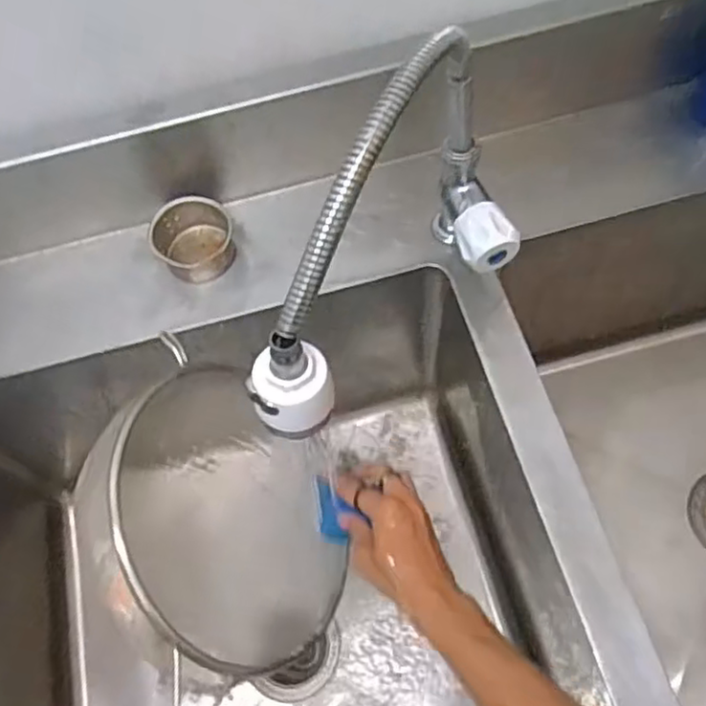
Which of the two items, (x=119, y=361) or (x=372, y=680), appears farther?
(x=372, y=680)

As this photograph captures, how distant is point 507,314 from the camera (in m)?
0.581

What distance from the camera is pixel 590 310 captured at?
2.818 feet

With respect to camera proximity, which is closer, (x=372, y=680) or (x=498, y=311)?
(x=498, y=311)

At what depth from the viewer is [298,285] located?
0.349m

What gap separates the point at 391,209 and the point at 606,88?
0.237 m

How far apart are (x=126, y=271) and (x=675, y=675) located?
0.750 metres

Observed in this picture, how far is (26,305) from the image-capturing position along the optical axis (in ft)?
2.152

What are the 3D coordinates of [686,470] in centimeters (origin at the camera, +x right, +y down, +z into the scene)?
(41.8, 14.7, 85.2)

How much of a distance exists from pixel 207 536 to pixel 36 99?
675 millimetres

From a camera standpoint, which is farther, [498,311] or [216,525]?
[216,525]

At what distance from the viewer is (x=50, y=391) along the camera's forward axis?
66.4 cm

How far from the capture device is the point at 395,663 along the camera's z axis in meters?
0.765

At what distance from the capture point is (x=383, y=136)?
341 millimetres

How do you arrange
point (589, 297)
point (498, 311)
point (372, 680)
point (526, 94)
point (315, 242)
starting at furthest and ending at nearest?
point (589, 297), point (372, 680), point (526, 94), point (498, 311), point (315, 242)

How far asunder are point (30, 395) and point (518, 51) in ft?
1.830

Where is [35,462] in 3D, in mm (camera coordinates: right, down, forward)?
(-314, 109, 673)

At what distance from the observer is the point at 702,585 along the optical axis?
780 millimetres

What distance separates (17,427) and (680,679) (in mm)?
768

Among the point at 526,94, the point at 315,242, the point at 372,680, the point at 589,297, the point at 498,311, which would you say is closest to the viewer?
the point at 315,242

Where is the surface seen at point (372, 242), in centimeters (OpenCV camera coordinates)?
(2.0, -11.0, 67.7)

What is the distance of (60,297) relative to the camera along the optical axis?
664 mm

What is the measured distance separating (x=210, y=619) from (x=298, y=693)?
129mm
